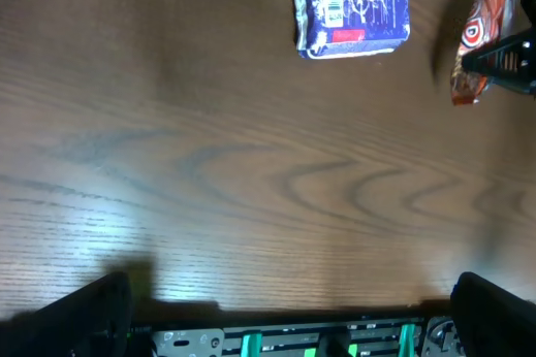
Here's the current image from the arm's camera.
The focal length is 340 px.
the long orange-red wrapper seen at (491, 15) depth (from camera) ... 39.1 centimeters
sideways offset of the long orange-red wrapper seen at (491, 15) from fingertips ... right: 23.6 centimeters
